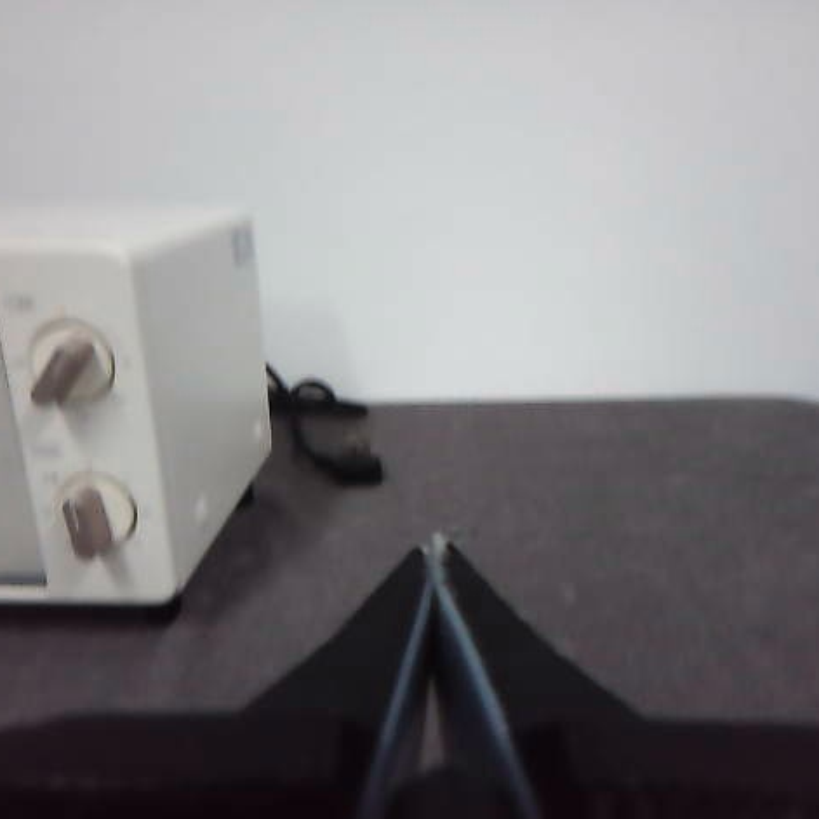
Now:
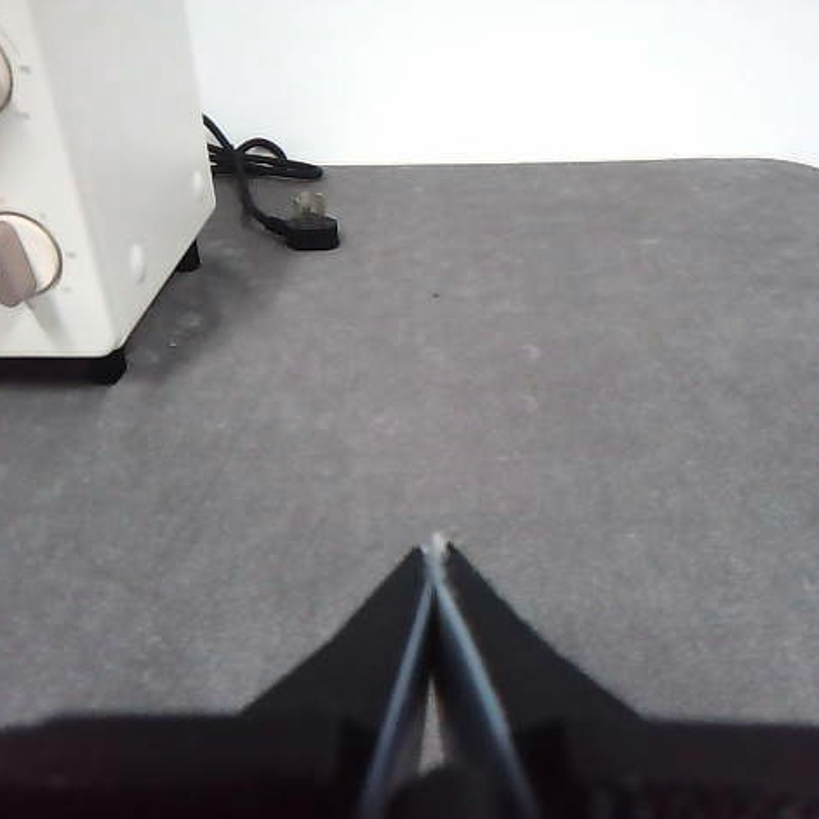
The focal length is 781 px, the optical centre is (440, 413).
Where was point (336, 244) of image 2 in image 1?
[379, 480]
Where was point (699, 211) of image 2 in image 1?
[722, 448]
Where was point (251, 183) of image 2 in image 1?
[302, 421]
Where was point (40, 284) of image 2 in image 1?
[115, 540]
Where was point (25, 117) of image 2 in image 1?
[121, 399]
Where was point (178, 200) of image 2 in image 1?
[240, 450]
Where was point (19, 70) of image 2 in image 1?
[121, 361]
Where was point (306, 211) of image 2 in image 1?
[353, 450]
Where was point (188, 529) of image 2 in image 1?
hidden
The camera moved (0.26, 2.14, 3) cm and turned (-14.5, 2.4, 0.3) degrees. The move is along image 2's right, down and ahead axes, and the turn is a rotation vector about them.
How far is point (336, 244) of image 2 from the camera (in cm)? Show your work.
Same point in image 1: (379, 480)
Lens distortion: small
Corrected for the turn = (379, 480) rotated by (14.5, -2.4, -0.3) degrees = (345, 281)
Shift in y = 281 − 244 = 37 px
Pixels from centre = 281 − 413 = -132 px
Depth = (focal length × move down − pixels from centre × move ahead) ÷ shift = (781 × 2.14 − (-132) × 3) ÷ 37 = (1671.34 − (-396)) ÷ 37 = 2067.34 ÷ 37 = 55.9 cm
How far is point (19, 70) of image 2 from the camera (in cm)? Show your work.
Same point in image 1: (121, 361)
Lens distortion: small
Corrected for the turn = (121, 361) rotated by (14.5, -2.4, -0.3) degrees = (64, 153)
Shift in y = 153 − 70 = 83 px
Pixels from centre = 153 − 413 = -260 px
Depth = (focal length × move down − pixels from centre × move ahead) ÷ shift = (781 × 2.14 − (-260) × 3) ÷ 83 = (1671.34 − (-780)) ÷ 83 = 2451.34 ÷ 83 = 29.5 cm
